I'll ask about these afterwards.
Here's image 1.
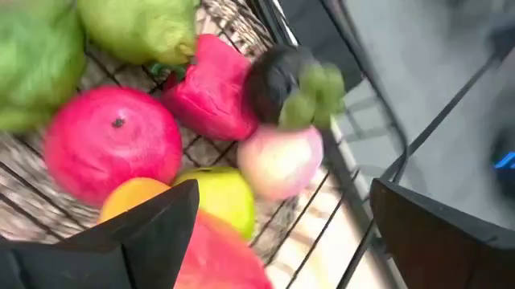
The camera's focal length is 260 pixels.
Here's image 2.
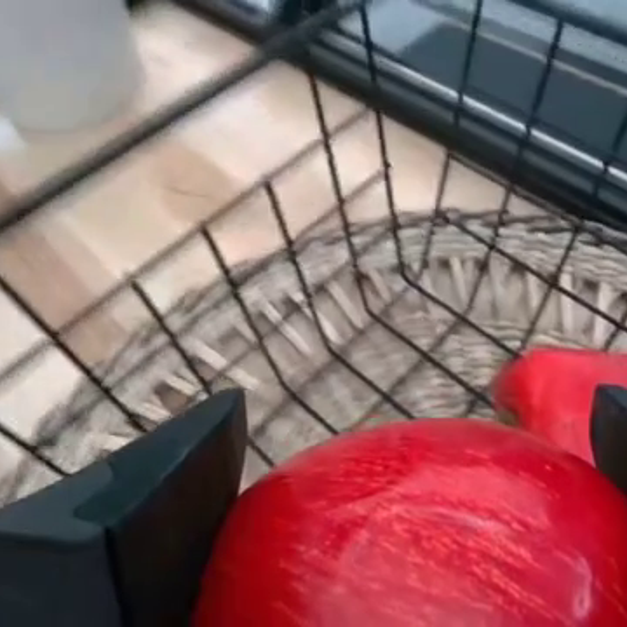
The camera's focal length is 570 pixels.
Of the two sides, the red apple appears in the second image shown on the right.
